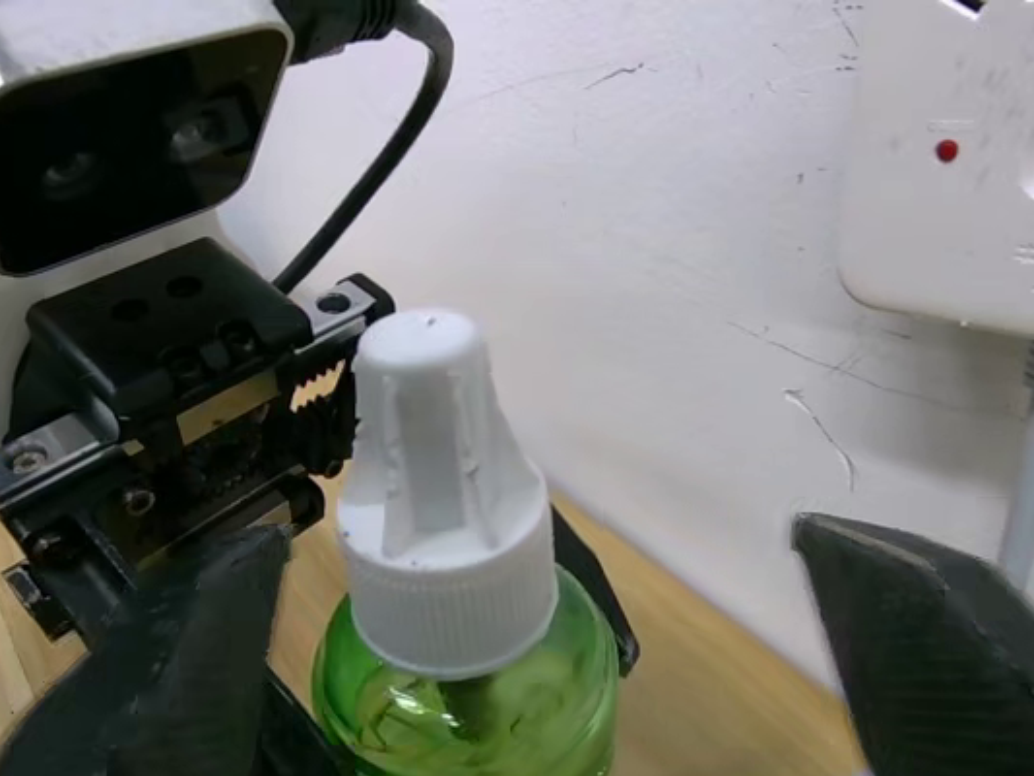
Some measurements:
[request] Express the location of the bottle relative to the camera as a 3D vector in centimetres, with the axes being x right, y down, z forward.
[reply] [-0.2, 2.7, 9.5]
